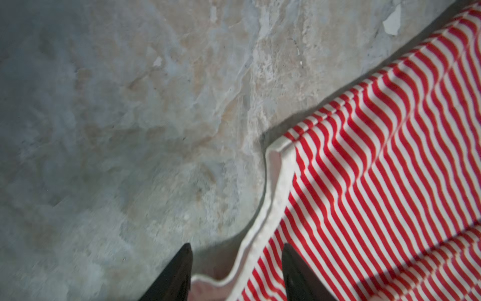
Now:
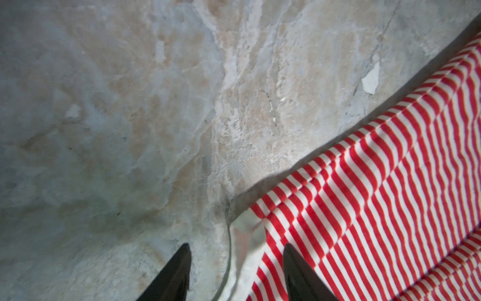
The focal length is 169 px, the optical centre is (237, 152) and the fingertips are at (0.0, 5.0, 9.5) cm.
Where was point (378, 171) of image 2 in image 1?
[403, 103]
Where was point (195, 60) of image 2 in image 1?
[237, 18]
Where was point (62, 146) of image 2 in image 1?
[150, 87]
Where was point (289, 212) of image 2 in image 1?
[316, 137]
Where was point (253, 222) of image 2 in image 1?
[285, 144]
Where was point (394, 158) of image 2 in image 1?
[419, 90]
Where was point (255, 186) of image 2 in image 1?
[285, 121]
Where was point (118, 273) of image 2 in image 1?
[182, 186]
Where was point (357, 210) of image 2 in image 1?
[382, 140]
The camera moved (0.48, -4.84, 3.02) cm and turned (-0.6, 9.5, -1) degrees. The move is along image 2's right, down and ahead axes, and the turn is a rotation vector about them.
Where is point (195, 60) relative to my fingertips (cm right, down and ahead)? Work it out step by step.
In image 1: (237, 18)
Lens distortion: small, but non-square pixels can throw off triangulation
Estimated depth ~ 9.5 cm
Right of the camera ~ -2.4 cm
Down from the camera ~ -4.9 cm
From the fingertips = (right, down, depth) - fingertips = (-2.4, -4.9, 9.5) - (0.0, 5.0, 9.5) = (-2.4, -9.9, 0.0) cm
If I closed now, would that point be between the fingertips? no
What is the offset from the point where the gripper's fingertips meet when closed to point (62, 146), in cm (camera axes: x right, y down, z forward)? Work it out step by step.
In image 1: (150, 87)
Lens distortion: small
Without the rotation = (150, 87) rotated by (0.6, -9.5, 1) degrees = (112, 76)
Parallax in y = 76 - 146 = -70 px
Pixels from centre = 76 - 152 = -76 px
Depth = (focal length * move down - pixels from centre * move ahead) / parallax = (169 * (-4.84) - (-76) * 3.02) / (-70) = (-817.96 - (-229.52)) / (-70) = -588.44 / (-70) = 8.4 cm
Right of the camera = (x - centre x) * depth / focal length = (62 - 237) * 8.4 / 169 = -8.7 cm
Down from the camera = (y - centre y) * depth / focal length = (146 - 152) * 8.4 / 169 = -0.3 cm
From the fingertips = (right, down, depth) - fingertips = (-8.7, -0.3, 8.4) - (0.0, 5.0, 9.5) = (-8.7, -5.3, -1.1) cm
If I closed now, would that point be between the fingertips? no
